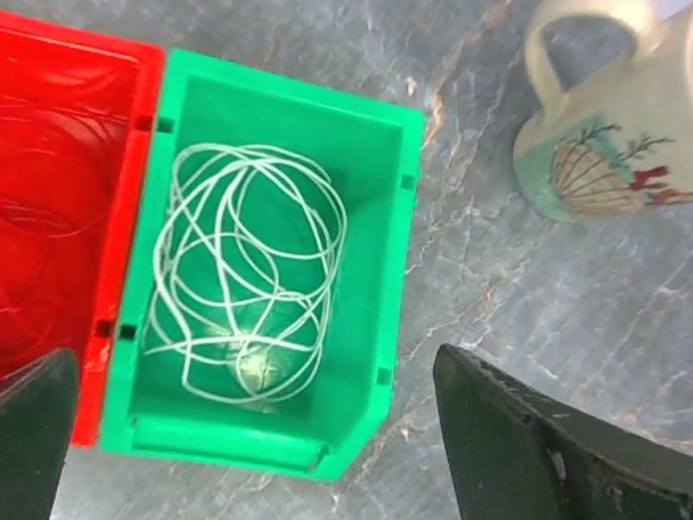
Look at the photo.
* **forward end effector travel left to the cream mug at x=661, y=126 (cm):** 14
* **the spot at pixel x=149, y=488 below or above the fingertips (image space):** below
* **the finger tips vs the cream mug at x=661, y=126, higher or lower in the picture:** lower
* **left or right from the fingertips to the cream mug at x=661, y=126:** right
